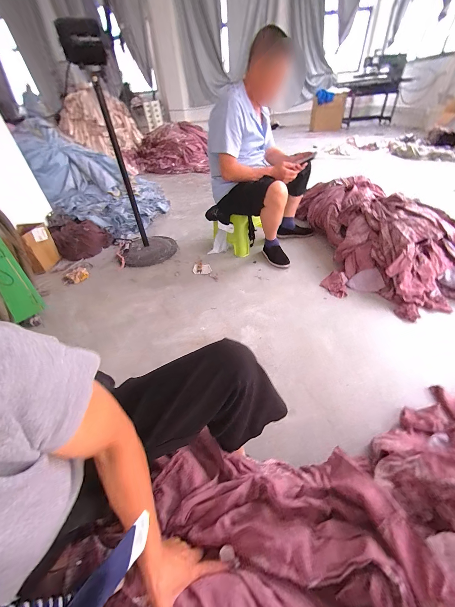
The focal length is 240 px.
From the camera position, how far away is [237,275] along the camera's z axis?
4.463 ft

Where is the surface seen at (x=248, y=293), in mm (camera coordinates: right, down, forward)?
(109, -49, 1221)

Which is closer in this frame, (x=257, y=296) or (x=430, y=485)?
(x=430, y=485)

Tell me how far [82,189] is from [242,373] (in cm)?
221.7

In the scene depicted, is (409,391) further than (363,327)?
No

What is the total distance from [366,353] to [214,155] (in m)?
1.22

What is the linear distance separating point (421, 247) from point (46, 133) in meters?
2.47

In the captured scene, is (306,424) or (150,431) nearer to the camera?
(150,431)

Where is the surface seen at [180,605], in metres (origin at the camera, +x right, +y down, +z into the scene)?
(-0.070, 0.446, 0.349)

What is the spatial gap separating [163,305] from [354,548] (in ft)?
3.40

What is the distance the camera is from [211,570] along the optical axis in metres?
0.39

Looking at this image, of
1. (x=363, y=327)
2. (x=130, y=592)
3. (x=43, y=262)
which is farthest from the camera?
(x=43, y=262)

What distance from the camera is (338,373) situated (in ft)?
2.78

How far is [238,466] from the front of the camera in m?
0.50

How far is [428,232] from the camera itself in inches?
42.90

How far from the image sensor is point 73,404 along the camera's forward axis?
0.21 m

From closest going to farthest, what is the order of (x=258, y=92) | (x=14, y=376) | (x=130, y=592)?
1. (x=14, y=376)
2. (x=130, y=592)
3. (x=258, y=92)

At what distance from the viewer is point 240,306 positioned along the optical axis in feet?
3.75

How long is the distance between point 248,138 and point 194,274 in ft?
2.49

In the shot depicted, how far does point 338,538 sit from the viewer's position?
0.38 m

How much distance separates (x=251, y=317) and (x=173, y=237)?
113.9cm

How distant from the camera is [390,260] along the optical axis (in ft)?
3.69

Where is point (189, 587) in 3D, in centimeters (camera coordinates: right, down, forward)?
(-5.8, 44.1, 36.8)
